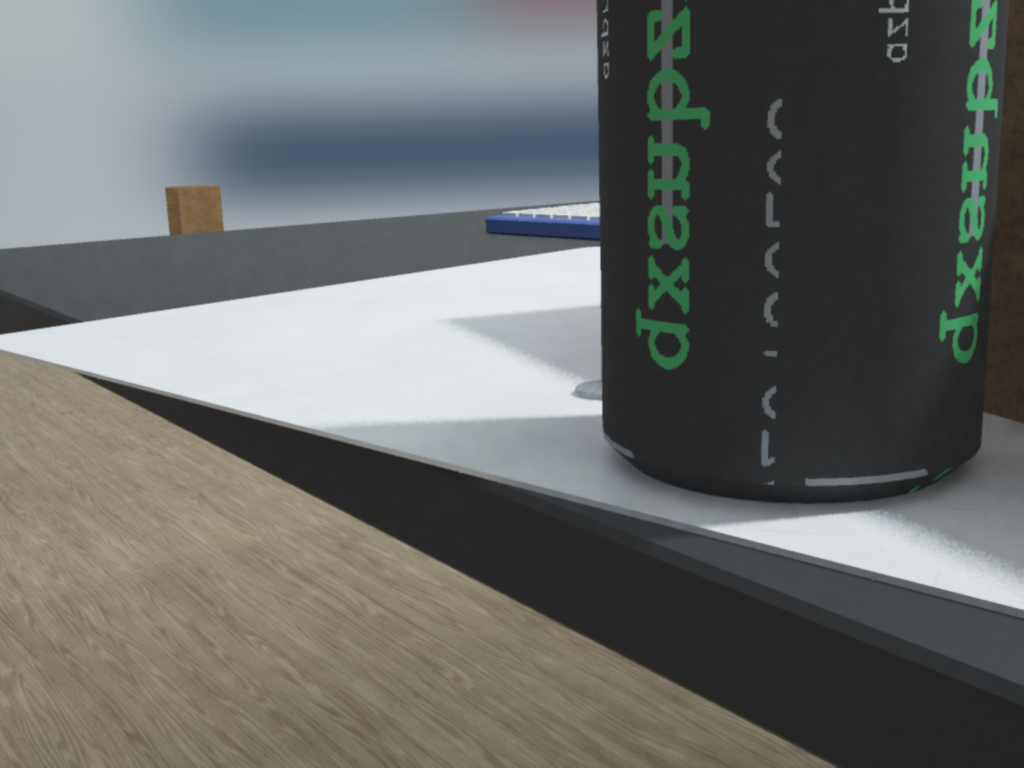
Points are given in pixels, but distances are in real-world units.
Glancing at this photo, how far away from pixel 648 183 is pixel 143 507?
2.330 metres

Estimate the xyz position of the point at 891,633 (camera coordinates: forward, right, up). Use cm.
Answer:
(18.4, 6.2, -4.1)

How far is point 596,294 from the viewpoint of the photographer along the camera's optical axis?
0.555m

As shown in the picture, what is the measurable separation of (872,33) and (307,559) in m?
1.954

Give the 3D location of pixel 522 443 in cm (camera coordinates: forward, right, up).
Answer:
(29.6, 0.3, -1.6)

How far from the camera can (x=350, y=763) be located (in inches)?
55.12

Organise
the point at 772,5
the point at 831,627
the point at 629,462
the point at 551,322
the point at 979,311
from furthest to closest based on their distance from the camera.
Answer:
the point at 551,322 → the point at 629,462 → the point at 979,311 → the point at 772,5 → the point at 831,627

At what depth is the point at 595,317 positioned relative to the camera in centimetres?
48.8

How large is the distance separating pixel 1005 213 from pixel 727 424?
11.7 centimetres

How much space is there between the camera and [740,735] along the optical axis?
56.54 inches

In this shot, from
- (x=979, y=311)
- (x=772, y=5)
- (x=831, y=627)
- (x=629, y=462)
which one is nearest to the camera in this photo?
(x=831, y=627)

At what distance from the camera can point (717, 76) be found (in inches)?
8.82

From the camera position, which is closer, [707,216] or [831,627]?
[831,627]

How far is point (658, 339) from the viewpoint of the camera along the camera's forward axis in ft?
0.804

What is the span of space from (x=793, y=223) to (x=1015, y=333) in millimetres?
109

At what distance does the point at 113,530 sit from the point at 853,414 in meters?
2.230

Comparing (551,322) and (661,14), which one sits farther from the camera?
(551,322)

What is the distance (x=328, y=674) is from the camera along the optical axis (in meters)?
1.633

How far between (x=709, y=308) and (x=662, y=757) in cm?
125.9

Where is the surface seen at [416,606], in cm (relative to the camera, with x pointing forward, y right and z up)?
(185.7, -15.7, -36.5)

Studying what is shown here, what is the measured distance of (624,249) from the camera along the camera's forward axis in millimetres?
251

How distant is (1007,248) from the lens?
0.980 feet
